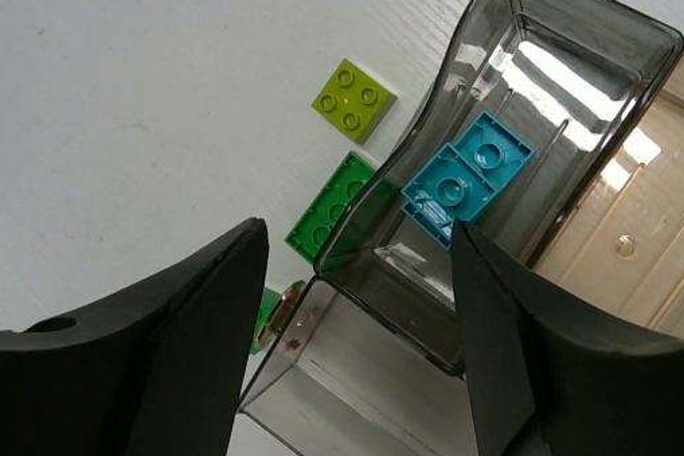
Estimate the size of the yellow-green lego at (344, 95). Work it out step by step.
Actual size ≈ 3.4 cm
Edges: (326, 82), (378, 120)
Size in pixels = sqrt((378 - 326)^2 + (120 - 82)^2) = 64 px
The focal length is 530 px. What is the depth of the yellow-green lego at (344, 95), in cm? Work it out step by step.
Distance from the camera = focal length * actual size / size in pixels = 530 * 3.4 / 64 = 28.2 cm
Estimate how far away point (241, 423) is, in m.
0.315
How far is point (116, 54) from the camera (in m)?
0.334
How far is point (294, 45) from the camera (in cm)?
30.3
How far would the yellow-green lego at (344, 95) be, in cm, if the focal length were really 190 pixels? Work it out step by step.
Distance from the camera = focal length * actual size / size in pixels = 190 * 3.4 / 64 = 10.1 cm
